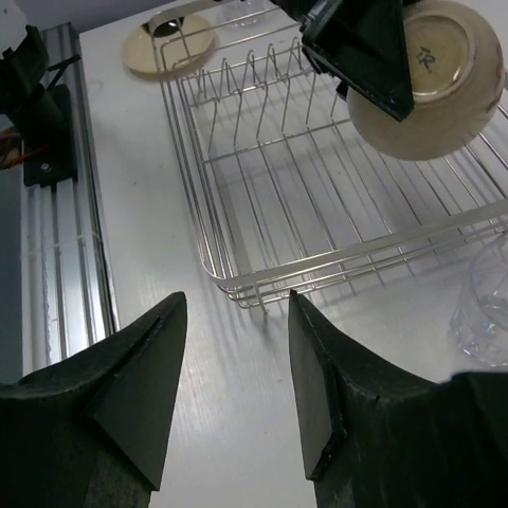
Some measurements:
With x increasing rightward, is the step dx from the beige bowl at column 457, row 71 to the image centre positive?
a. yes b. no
b. no
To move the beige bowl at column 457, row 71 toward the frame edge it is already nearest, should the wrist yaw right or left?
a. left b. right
a. left
